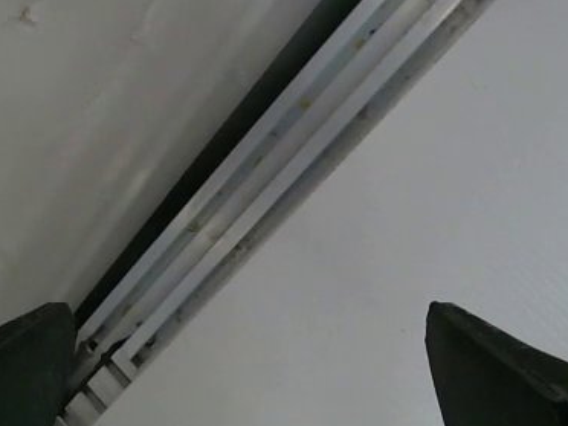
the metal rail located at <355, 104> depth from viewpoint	33 cm
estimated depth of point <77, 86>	38 cm
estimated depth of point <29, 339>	12 cm
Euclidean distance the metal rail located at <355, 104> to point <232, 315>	14 cm
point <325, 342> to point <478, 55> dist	17 cm
